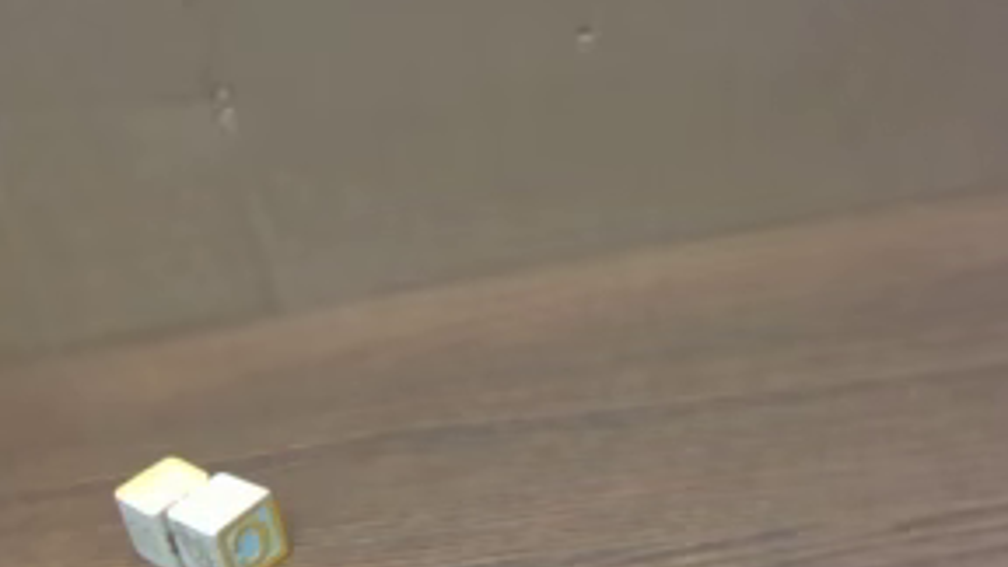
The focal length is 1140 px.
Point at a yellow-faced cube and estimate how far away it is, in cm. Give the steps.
Position in the image: (229, 533)
Endpoints: (182, 563), (275, 501)
Size in the image = sqrt((275 - 182)^2 + (563 - 501)^2) = 112 px
Real size ≈ 4.3 cm
Depth = focal length * real size / size in the image = 1140 * 4.3 / 112 = 43.8 cm
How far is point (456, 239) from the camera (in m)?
0.62
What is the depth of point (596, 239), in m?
0.61
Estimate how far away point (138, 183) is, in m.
0.63
